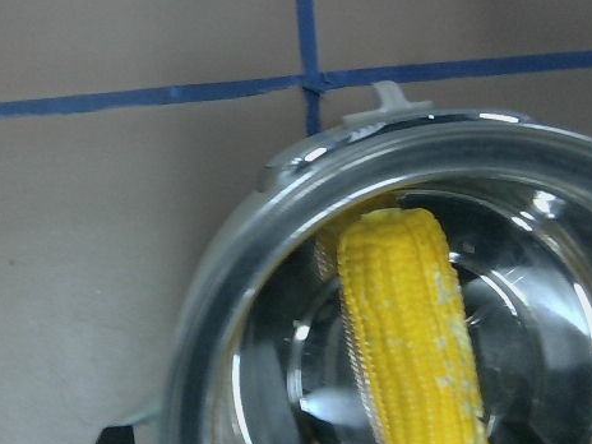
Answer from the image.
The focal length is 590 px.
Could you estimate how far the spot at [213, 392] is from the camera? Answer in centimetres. Close to 21.9 centimetres.
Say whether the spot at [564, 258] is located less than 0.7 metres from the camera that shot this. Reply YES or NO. YES
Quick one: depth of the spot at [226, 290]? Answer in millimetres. The spot at [226, 290] sits about 211 millimetres away.
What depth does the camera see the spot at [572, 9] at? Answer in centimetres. Roughly 34.9 centimetres from the viewpoint.
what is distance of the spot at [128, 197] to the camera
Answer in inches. I'd estimate 13.2 inches.
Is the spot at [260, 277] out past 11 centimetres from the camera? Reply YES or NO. YES
